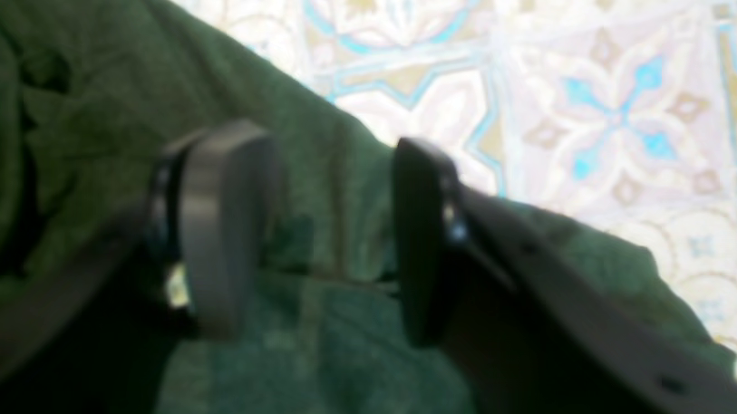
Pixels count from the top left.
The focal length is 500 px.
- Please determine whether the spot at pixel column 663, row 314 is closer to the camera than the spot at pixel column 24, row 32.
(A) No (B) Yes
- A
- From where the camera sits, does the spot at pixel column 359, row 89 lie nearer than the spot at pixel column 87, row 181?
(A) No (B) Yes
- A
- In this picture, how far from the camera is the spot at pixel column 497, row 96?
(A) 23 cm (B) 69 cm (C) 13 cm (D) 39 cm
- A
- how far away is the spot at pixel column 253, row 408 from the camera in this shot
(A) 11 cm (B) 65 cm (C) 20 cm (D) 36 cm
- C
